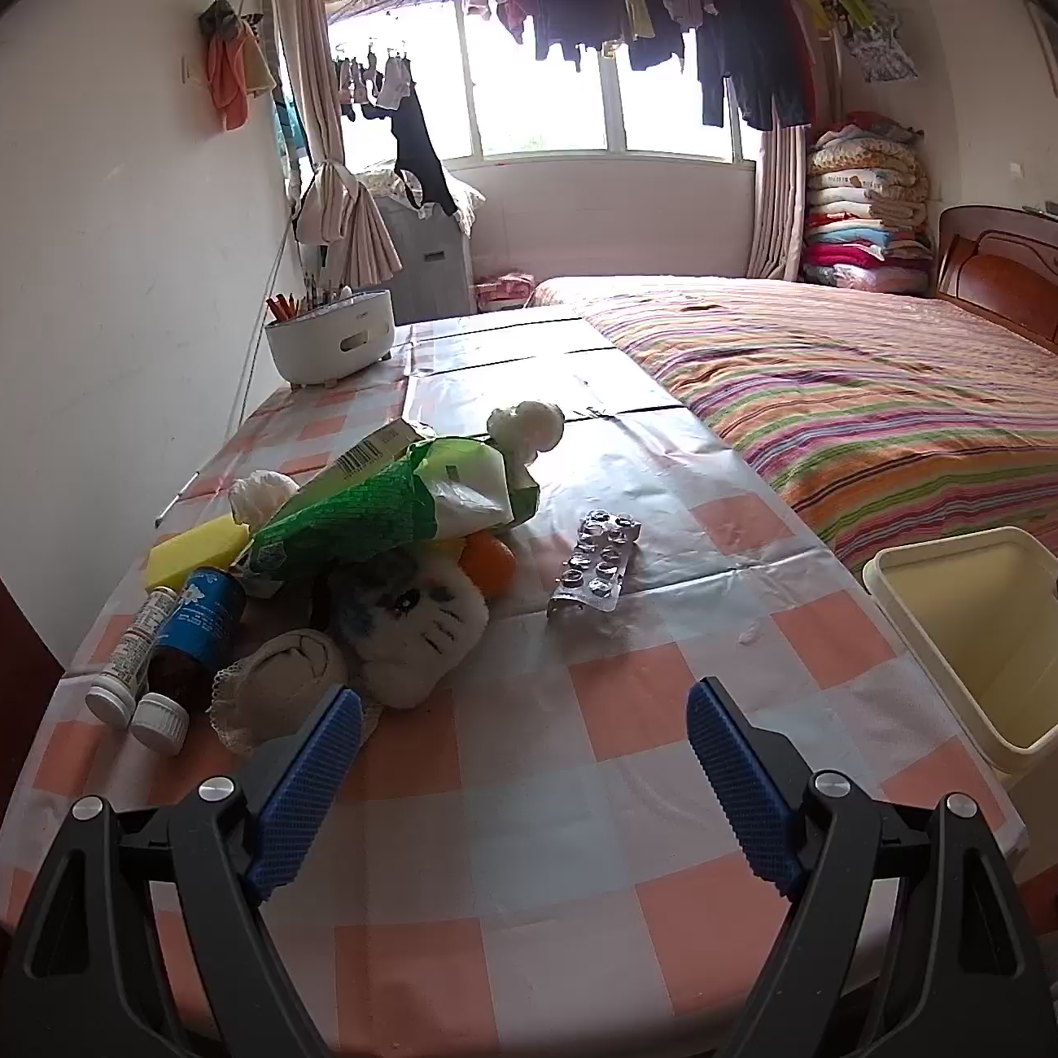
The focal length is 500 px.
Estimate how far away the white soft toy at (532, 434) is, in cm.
32.4
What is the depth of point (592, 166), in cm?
209.2
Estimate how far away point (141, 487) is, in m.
0.625
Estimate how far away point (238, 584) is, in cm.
26.8
